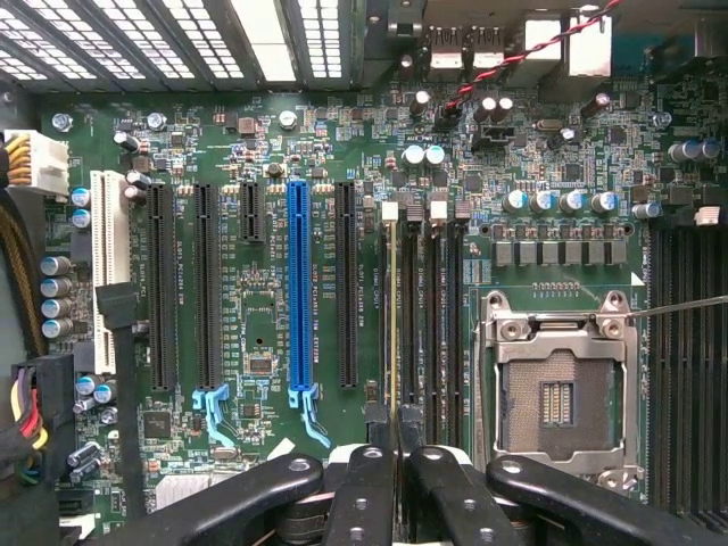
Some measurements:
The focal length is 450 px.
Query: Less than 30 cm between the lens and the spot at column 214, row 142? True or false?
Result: True.
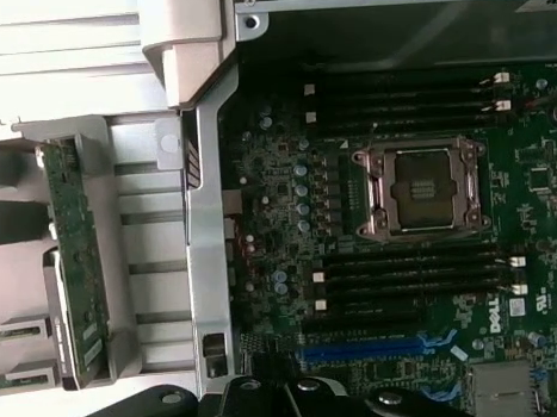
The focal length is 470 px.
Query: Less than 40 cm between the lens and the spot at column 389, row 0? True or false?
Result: True.
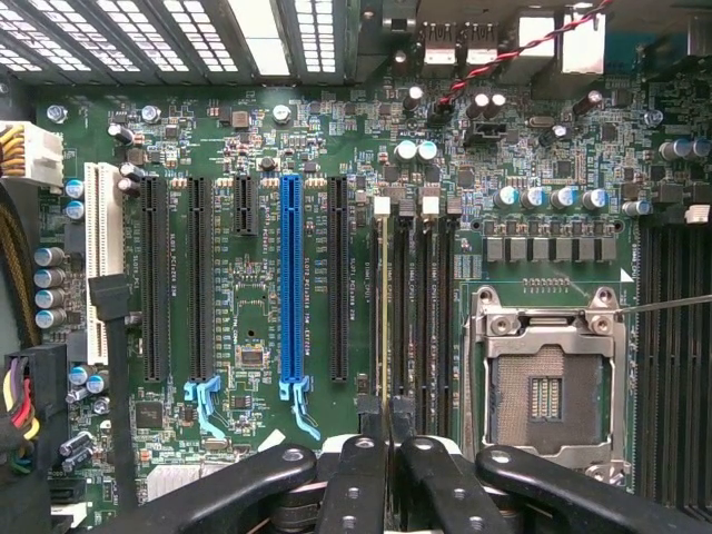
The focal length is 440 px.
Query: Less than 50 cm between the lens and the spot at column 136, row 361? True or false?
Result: True.
